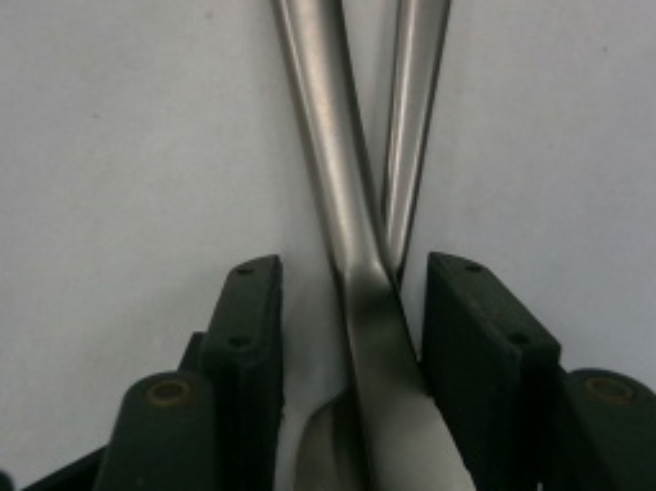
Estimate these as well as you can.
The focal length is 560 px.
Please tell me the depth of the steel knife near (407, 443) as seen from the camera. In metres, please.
0.089 metres.
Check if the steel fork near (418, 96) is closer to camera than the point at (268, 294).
Nope.
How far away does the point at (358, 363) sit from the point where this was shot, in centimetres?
10.2 centimetres.
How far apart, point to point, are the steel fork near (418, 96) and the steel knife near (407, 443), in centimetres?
6.7 centimetres.
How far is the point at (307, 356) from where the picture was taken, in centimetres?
10.9 centimetres.
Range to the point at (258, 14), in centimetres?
11.2 centimetres.
